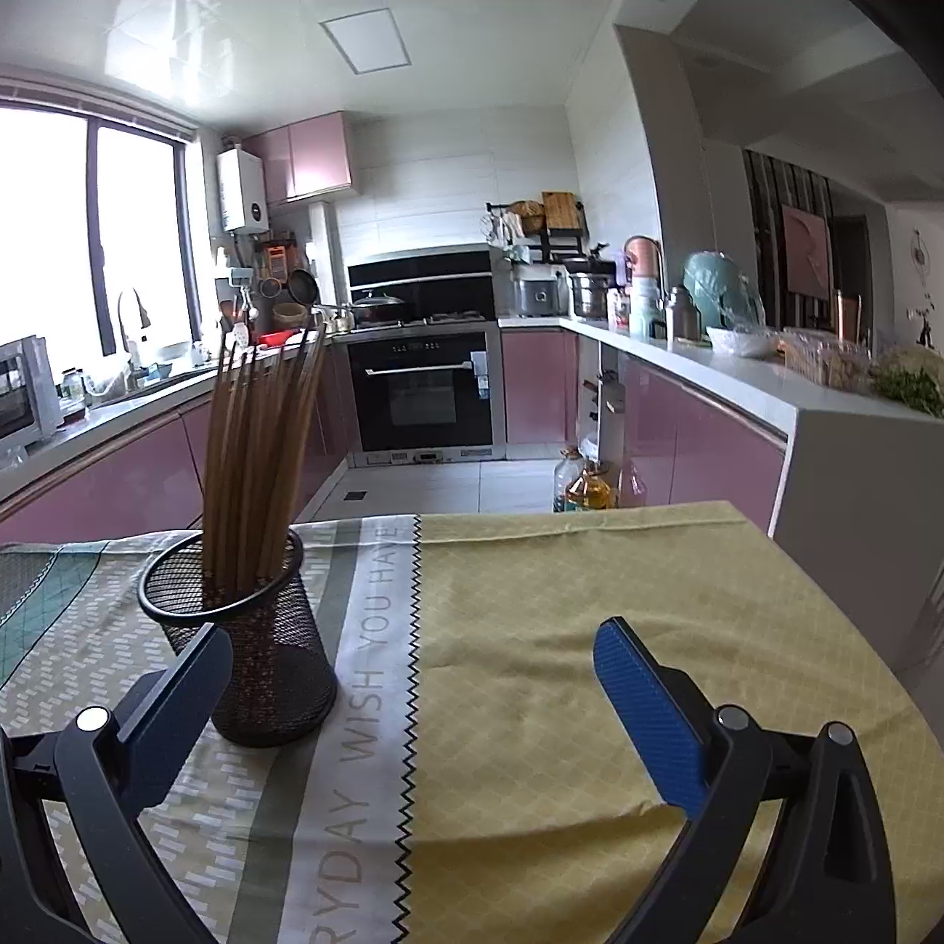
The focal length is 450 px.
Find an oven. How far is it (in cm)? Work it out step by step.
Pixel: (429, 394)
Opposite edges: (354, 397), (501, 389)
Size in the image = sqrt((501 - 354)**2 + (397 - 389)**2) = 147 px
Real size ~ 80.6 cm
Distance = focal length * real size / size in the image = 450 * 80.6 / 147 = 246.7 cm
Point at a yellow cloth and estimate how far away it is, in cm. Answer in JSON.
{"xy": [542, 827], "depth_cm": 15.0}
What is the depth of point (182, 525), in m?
1.111
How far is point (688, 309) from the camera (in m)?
0.995
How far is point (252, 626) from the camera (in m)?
0.182
